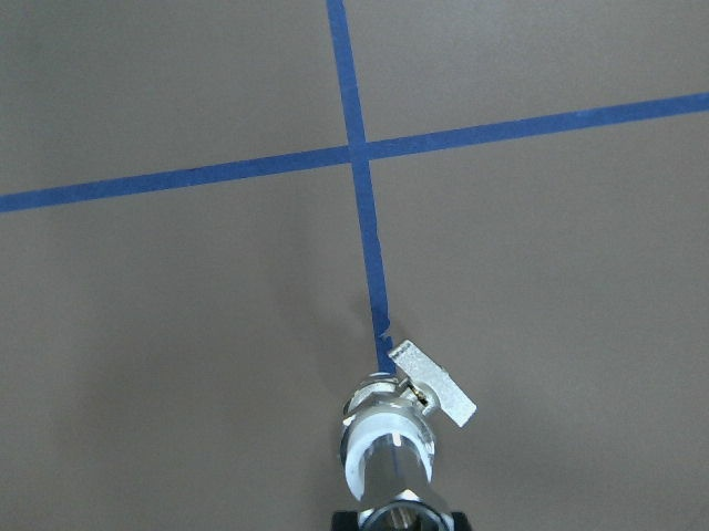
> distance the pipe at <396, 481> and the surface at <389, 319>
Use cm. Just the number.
13.6
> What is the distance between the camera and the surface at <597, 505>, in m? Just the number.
0.288
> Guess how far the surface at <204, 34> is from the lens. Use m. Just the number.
0.290
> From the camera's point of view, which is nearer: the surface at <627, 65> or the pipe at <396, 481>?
pipe at <396, 481>
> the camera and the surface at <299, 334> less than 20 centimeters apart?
nope
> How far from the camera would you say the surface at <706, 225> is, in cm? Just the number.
28.1
